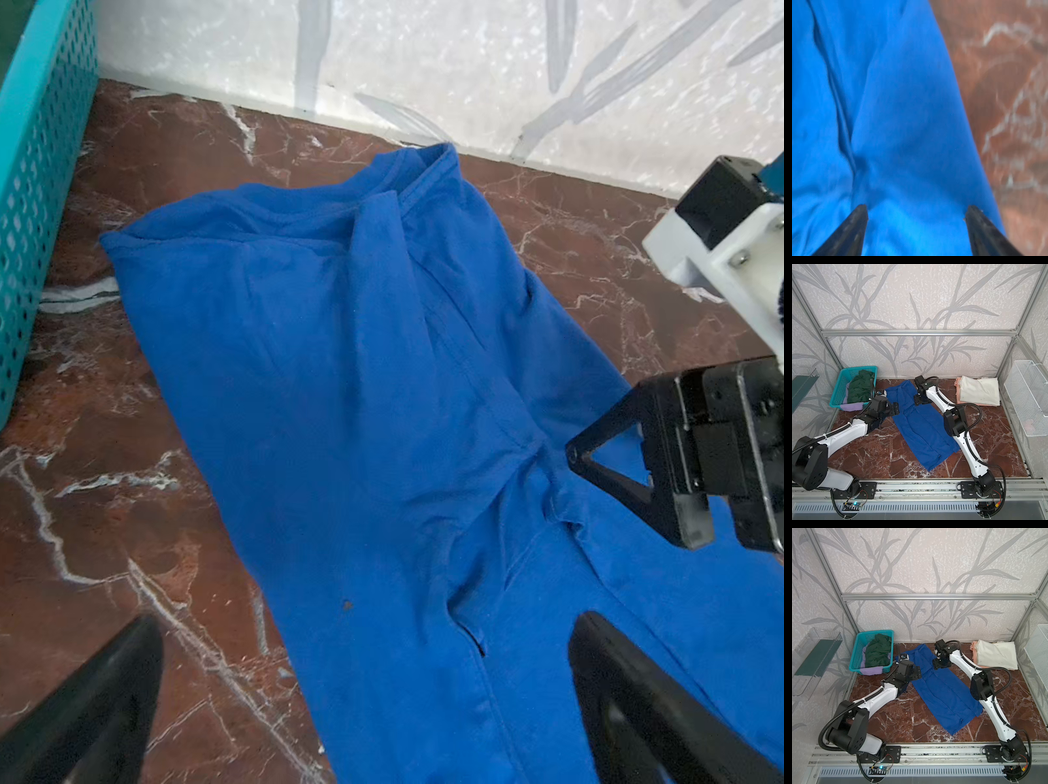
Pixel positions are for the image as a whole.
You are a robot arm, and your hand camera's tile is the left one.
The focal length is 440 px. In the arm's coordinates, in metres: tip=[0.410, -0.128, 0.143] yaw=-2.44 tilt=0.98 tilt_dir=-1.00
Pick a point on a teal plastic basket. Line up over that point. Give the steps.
Teal plastic basket: at (14, 224)
Going straight down, the gripper lands at: (308, 646)
Gap right in the picture ≈ -0.148 m
Gap up in the picture ≈ 0.156 m
Picture right, in the arm's axes = (cos(yaw), sin(yaw)) = (cos(-2.44), sin(-2.44)) = (-0.764, -0.645)
Picture up, in the arm's axes = (-sin(yaw), cos(yaw)) = (0.645, -0.764)
Move = gap right × picture right + gap up × picture up = -0.148 × (-0.764, -0.645) + 0.156 × (0.645, -0.764) = (0.214, -0.024) m
Goal = tip + move = (0.410, -0.128) + (0.214, -0.024) = (0.624, -0.152) m
Length of the move = √(0.214² + (-0.024)²) = 0.215 m
Lined up to begin with (within 0.02 m)? 0.215 ≥ 0.02, so no
